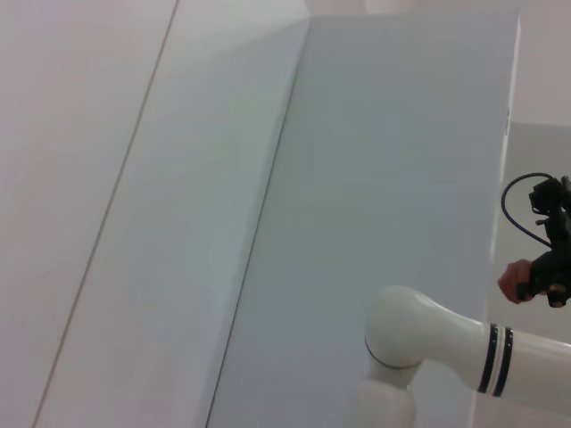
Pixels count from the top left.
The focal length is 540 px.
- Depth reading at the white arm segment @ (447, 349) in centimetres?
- It's about 55.5 cm away.
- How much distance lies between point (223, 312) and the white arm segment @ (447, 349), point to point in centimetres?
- Estimated: 41.4 cm.
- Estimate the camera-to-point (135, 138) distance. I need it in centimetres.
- 62.3 cm or so.
